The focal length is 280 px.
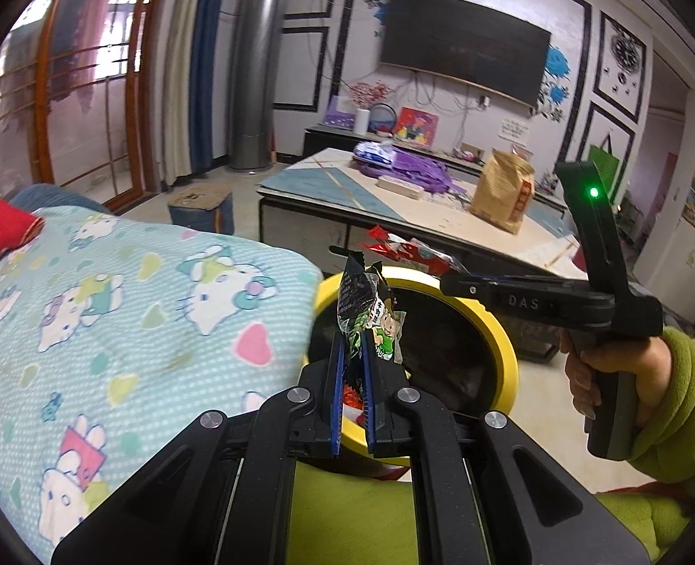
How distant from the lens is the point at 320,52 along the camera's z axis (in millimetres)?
1698

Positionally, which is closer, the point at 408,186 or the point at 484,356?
the point at 484,356

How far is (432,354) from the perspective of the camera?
0.43 metres

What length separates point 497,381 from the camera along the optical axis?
0.929 ft

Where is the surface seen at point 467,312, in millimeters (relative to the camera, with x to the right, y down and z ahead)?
(167, 42, 364)

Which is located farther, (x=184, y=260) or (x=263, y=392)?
(x=184, y=260)

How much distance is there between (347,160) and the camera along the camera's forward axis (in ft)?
3.82

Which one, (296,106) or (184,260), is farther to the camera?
(296,106)

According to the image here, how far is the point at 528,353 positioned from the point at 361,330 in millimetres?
1113

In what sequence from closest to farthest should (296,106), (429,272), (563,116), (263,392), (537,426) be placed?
1. (263,392)
2. (429,272)
3. (537,426)
4. (563,116)
5. (296,106)

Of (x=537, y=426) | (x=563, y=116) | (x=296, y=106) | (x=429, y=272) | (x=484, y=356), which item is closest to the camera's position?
(x=429, y=272)

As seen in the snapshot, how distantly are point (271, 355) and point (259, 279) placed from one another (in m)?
0.08

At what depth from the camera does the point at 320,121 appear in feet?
6.83

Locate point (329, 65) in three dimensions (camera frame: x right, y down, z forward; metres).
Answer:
(-0.152, -1.757, 1.768)

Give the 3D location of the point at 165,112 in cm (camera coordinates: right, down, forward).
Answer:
(-124.6, -114.8, 133.7)

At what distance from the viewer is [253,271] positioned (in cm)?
26.5

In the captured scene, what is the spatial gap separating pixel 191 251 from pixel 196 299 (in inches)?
3.22

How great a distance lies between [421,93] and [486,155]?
692 millimetres

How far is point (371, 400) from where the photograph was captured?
79 mm

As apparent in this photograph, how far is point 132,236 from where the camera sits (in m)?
0.28

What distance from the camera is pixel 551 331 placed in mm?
787

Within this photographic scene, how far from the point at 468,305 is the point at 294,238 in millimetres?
643

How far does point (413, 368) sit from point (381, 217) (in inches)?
16.82
